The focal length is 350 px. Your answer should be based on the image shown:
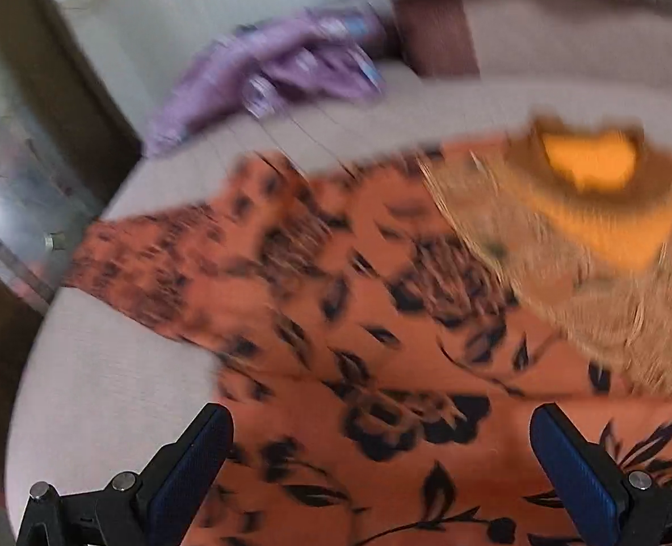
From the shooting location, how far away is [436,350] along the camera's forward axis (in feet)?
0.582

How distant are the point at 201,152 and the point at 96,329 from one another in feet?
0.964

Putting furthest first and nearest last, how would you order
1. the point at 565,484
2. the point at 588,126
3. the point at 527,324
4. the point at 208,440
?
the point at 588,126 > the point at 527,324 > the point at 208,440 > the point at 565,484

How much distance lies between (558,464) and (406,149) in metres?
0.312

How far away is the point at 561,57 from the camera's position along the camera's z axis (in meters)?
0.398

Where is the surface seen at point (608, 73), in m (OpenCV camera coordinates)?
(0.439, -0.359, 0.380)

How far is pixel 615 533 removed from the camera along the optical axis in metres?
0.039

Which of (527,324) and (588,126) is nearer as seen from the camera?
(527,324)

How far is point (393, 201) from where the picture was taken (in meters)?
0.262

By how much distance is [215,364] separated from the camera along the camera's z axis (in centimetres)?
23.0

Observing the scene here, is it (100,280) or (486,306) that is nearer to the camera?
(486,306)

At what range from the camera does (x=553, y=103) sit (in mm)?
335

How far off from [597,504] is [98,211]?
3.694 feet

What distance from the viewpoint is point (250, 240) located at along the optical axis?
0.277 m

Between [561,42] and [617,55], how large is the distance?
0.370 feet

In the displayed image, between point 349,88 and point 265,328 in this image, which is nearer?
point 265,328

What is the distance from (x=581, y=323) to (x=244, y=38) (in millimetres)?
586

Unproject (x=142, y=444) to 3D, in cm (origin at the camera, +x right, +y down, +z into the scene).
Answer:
(-14.6, 11.8, 20.3)

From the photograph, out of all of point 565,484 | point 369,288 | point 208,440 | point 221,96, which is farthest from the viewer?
point 221,96

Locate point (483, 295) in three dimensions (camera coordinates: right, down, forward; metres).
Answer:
(0.084, 0.012, 0.186)

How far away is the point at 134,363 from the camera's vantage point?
10.16 inches

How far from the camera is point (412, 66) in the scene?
49.2 centimetres

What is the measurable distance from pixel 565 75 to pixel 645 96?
0.135m
